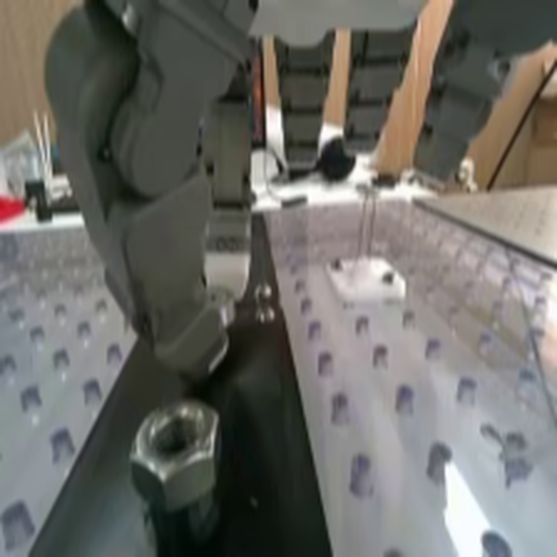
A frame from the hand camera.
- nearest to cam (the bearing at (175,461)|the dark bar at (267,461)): the bearing
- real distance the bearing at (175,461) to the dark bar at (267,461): 3.1 centimeters
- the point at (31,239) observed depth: 34.9 centimeters
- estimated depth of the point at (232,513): 8.3 centimeters
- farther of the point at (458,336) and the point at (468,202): the point at (468,202)
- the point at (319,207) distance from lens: 40.0 centimeters
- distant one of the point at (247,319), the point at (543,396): the point at (247,319)
